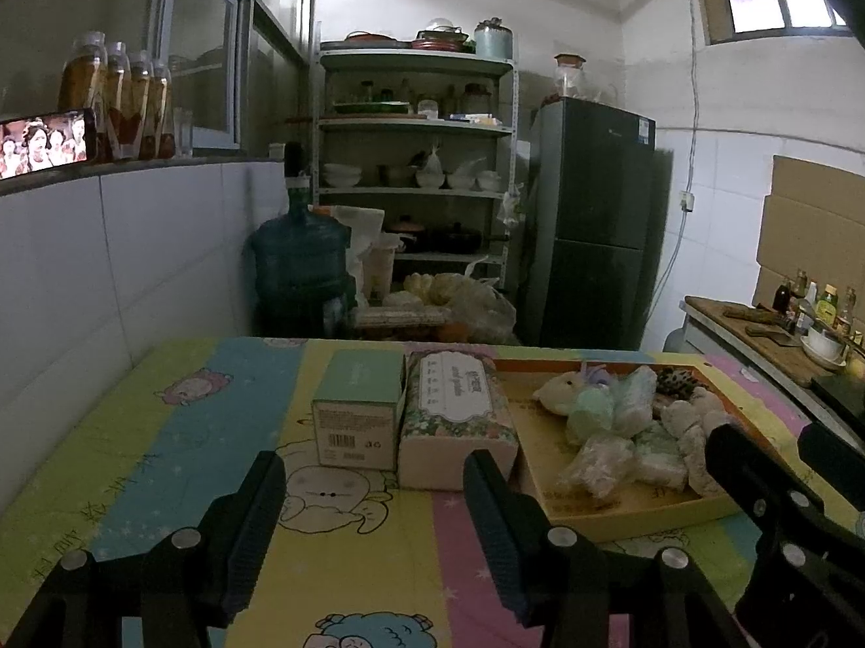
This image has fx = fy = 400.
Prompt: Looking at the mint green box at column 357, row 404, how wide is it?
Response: approximately 6.7 centimetres

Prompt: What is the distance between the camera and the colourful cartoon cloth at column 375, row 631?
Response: approximately 19.2 centimetres

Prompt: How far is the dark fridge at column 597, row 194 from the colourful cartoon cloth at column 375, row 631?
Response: approximately 203.8 centimetres

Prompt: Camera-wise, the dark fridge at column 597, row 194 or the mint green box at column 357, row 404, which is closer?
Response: the mint green box

